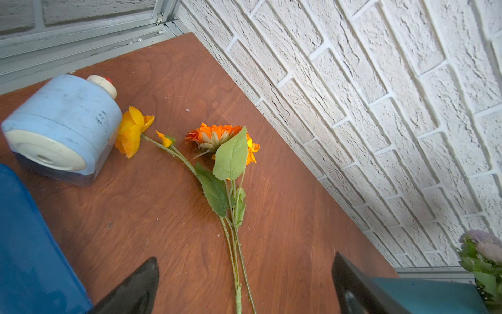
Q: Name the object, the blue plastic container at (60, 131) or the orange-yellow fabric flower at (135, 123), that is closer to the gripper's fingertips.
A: blue plastic container
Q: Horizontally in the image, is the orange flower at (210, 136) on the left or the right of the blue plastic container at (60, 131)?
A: right
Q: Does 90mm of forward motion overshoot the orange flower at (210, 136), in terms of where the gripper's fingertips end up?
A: nope
